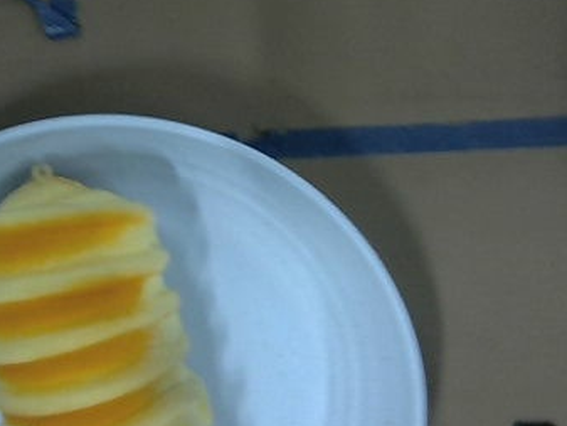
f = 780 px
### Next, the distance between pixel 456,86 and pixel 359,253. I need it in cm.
6 cm.

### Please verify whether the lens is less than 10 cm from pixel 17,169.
No.

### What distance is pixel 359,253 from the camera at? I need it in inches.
10 in.

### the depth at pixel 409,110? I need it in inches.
10 in.

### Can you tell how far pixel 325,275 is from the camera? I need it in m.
0.26 m.

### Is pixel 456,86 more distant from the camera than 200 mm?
Yes.

